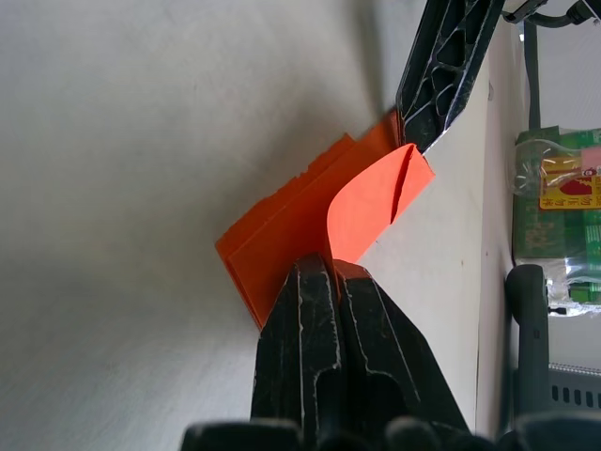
Relative to the camera, point (314,191) sits at a depth of 12.0 centimetres.
Point (550,401) is at a depth of 28.8 centimetres.
The distance between the lens and point (471,334) is 25.3 centimetres.
The depth at point (421,342) is 6.5 centimetres.
The camera sees point (268,242) at a depth of 10.4 centimetres.
